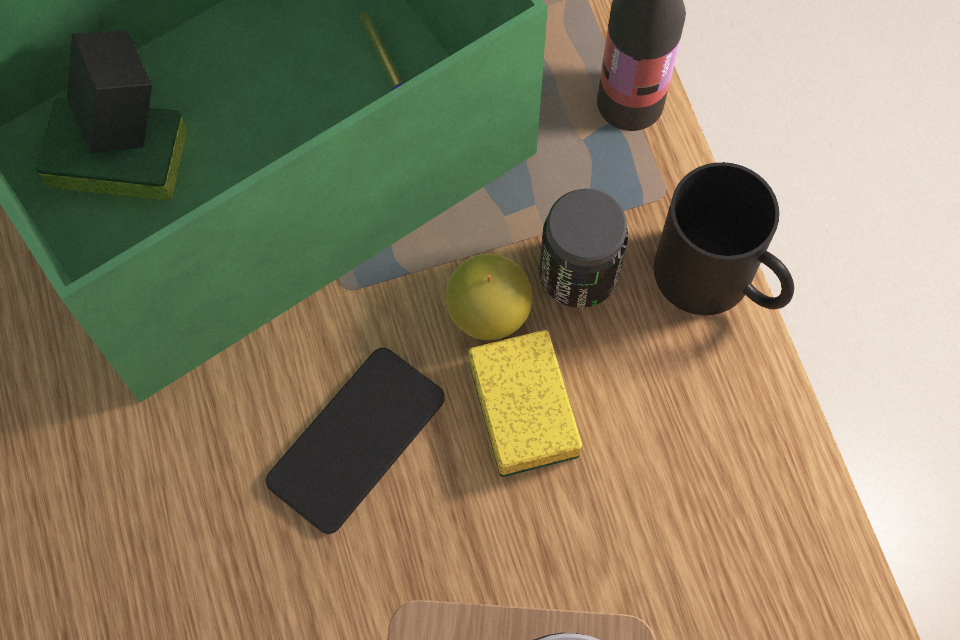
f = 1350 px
Prompt: Which is nearer in depth, the sponge at (113, 167) or the spot at pixel (773, 281)?
Response: the sponge at (113, 167)

Prompt: I'm checking: the mug at (719, 226) further than 200 centimetres from the camera?
Response: no

Prompt: Tell me the distance between the mug at (719, 226) and the spot at pixel (773, 281). [cm]
Response: roughly 72.4 centimetres

